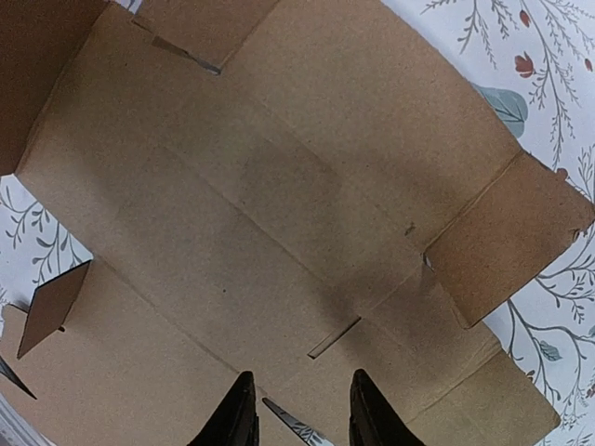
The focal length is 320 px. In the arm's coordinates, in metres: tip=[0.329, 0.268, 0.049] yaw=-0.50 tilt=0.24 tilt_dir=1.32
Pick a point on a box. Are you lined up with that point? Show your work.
Box: at (258, 206)
Spot straight below the gripper: (307, 324)
Offset right in the picture ≈ -0.018 m
Offset up in the picture ≈ 0.052 m
Picture right, in the arm's axes = (cos(yaw), sin(yaw)) = (cos(-0.50), sin(-0.50)) = (0.878, -0.479)
Picture up, in the arm's axes = (-sin(yaw), cos(yaw)) = (0.479, 0.878)
Move = offset right × picture right + offset up × picture up = -0.018 × (0.878, -0.479) + 0.052 × (0.479, 0.878) = (0.009, 0.054) m
Target = tip + move = (0.329, 0.268) + (0.009, 0.054) = (0.338, 0.322) m
Distance to move = √(0.009² + 0.054²) = 0.055 m
Lined up (within 0.02 m)? 0.055 ≥ 0.02, so no
